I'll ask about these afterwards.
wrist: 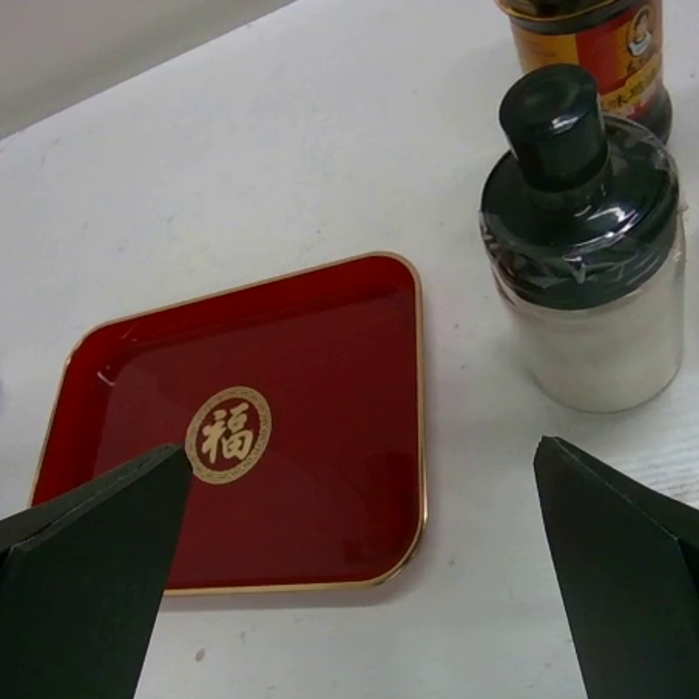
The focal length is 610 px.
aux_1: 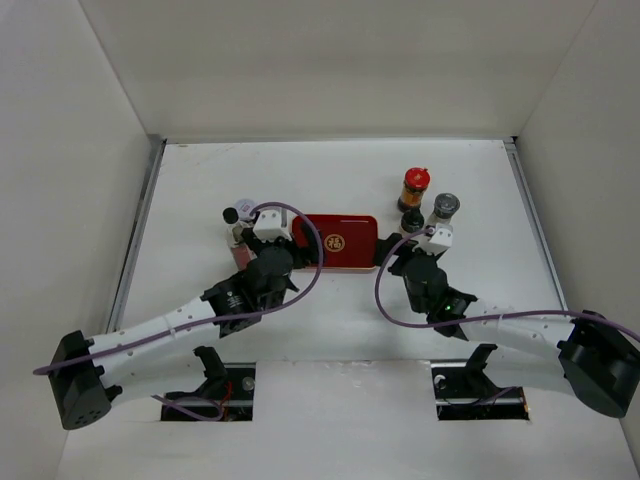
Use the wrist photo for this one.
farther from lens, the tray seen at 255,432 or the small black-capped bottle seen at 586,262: tray
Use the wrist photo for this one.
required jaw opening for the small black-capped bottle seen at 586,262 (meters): 0.06
